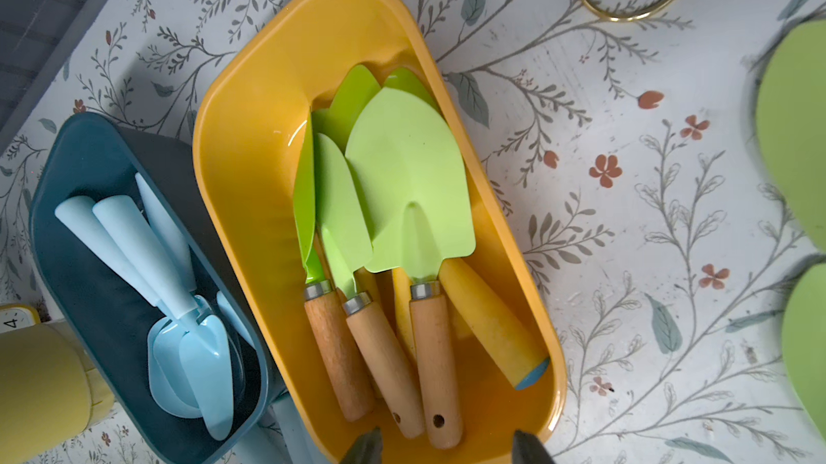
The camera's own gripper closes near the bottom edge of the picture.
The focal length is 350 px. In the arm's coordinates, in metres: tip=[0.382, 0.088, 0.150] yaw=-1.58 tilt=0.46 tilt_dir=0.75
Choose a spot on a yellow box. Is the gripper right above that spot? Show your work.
Yellow box: at (344, 25)
Going straight down, the gripper lands at: (510, 336)
Gap right in the picture ≈ -0.097 m
Gap up in the picture ≈ 0.156 m
Picture right, in the arm's axes = (cos(yaw), sin(yaw)) = (cos(-1.58), sin(-1.58)) = (-0.009, -1.000)
Picture up, in the arm's axes = (-sin(yaw), cos(yaw)) = (1.000, -0.009)
Move = gap right × picture right + gap up × picture up = -0.097 × (-0.009, -1.000) + 0.156 × (1.000, -0.009) = (0.157, 0.096) m
New position = tip + move = (0.382, 0.088) + (0.157, 0.096) = (0.539, 0.184) m
Length of the move = √(0.157² + 0.096²) = 0.184 m
Lined up (within 0.02 m)? 0.184 ≥ 0.02, so no
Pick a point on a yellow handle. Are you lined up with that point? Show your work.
Yellow handle: at (518, 352)
Going straight down, the gripper lands at: (510, 336)
Gap right in the picture ≈ 0.004 m
Gap up in the picture ≈ -0.007 m
Picture right, in the arm's axes = (cos(yaw), sin(yaw)) = (cos(-1.58), sin(-1.58)) = (-0.009, -1.000)
Picture up, in the arm's axes = (-sin(yaw), cos(yaw)) = (1.000, -0.009)
Move = gap right × picture right + gap up × picture up = 0.004 × (-0.009, -1.000) + (-0.007) × (1.000, -0.009) = (-0.007, -0.004) m
New position = tip + move = (0.382, 0.088) + (-0.007, -0.004) = (0.375, 0.084) m
Length of the move = √((-0.007)² + (-0.004)²) = 0.008 m
Lined up (within 0.02 m)? 0.008 < 0.02, so yes
